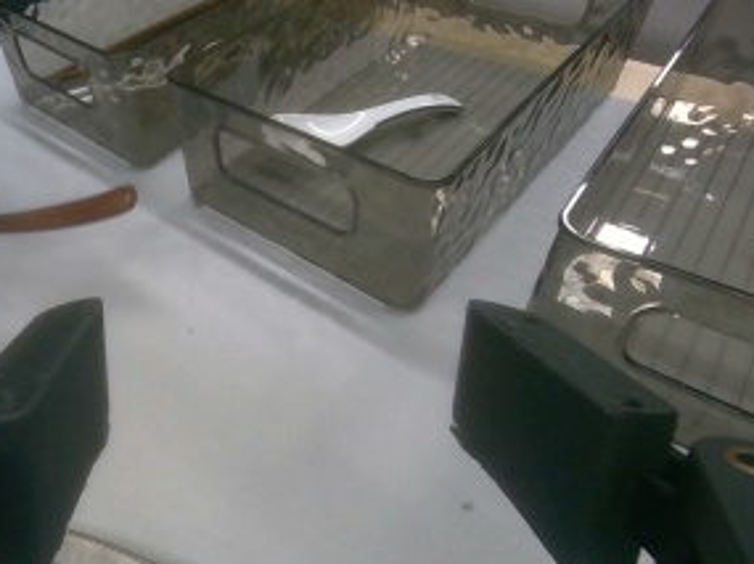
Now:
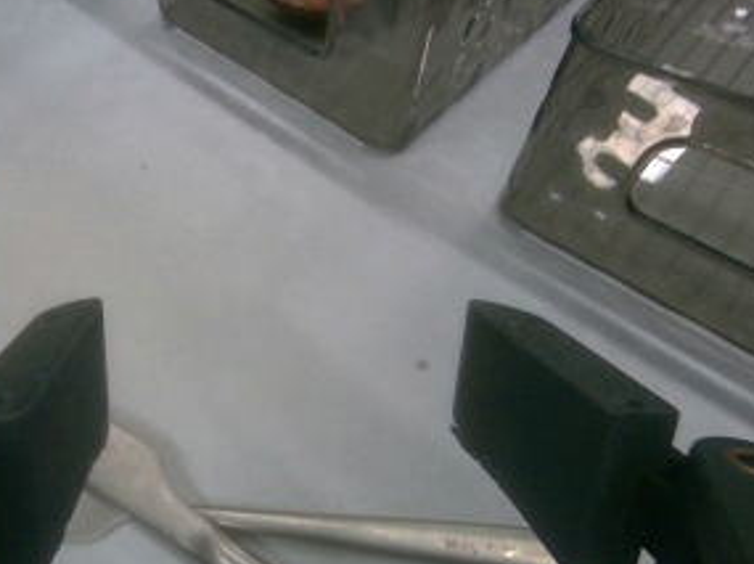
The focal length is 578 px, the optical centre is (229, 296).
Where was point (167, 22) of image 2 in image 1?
[197, 201]
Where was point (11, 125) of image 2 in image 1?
[65, 295]
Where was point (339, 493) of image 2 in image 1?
out of view
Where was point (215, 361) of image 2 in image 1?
[276, 511]
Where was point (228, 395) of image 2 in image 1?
[293, 544]
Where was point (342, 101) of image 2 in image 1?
[362, 270]
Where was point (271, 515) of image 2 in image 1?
out of view
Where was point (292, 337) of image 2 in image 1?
[344, 484]
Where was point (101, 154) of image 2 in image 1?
[150, 320]
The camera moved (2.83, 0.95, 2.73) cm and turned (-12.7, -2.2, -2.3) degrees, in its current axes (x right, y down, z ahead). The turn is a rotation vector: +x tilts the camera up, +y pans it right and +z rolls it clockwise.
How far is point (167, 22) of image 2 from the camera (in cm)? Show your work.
In image 1: (197, 201)
Lens distortion: small
With the camera's turn undone = (197, 201) rotated by (12.7, 2.2, 2.3) degrees = (225, 61)
Parallax in x = 225 - 167 = 58 px
Pixels from centre = 225 - 229 = -4 px
Depth = (focal length × move right - pixels from centre × move ahead) / parallax = (578 × 2.83 - (-4) × 2.73) / 58 = (1635.74 - (-10.92)) / 58 = 1646.66 / 58 = 28.4 cm
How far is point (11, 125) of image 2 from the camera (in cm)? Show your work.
In image 1: (65, 295)
Lens distortion: small
With the camera's turn undone = (65, 295) rotated by (12.7, 2.2, 2.3) degrees = (88, 159)
Parallax in x = 88 - 11 = 77 px
Pixels from centre = 88 - 229 = -141 px
Depth = (focal length × move right - pixels from centre × move ahead) / parallax = (578 × 2.83 - (-141) × 2.73) / 77 = (1635.74 - (-384.93)) / 77 = 2020.67 / 77 = 26.2 cm
